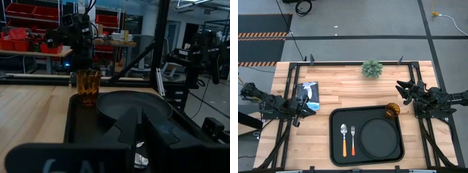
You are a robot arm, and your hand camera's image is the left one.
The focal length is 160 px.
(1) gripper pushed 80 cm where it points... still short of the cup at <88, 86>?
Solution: no
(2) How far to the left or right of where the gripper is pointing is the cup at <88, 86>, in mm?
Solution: 146 mm left, roughly.
